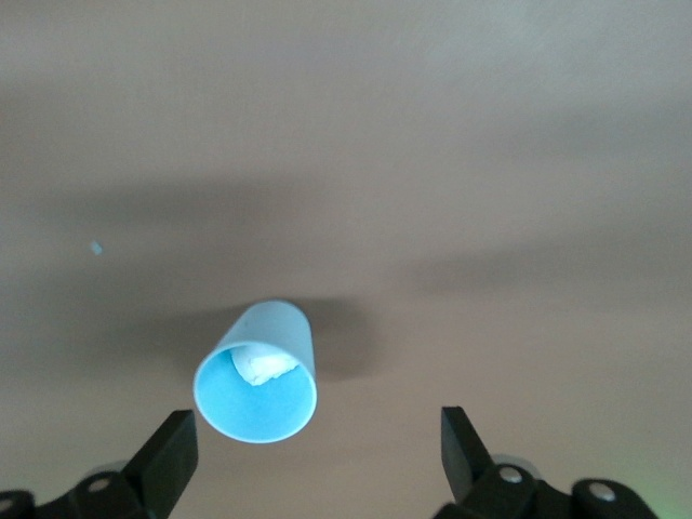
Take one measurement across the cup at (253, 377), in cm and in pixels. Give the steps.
Physical span ≈ 9.1 cm
Edges: (247, 310), (260, 442)
Span in pixels = √((260 - 247)² + (442 - 310)²) = 133 px
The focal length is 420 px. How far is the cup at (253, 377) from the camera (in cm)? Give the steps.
Distance from the camera = focal length × physical span / span in pixels = 420 × 9.1 / 133 = 28.7 cm
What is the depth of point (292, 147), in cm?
28.4
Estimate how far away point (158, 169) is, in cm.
28.8
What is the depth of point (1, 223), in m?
0.30
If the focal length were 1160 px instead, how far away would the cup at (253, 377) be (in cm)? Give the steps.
Distance from the camera = focal length × physical span / span in pixels = 1160 × 9.1 / 133 = 79.4 cm
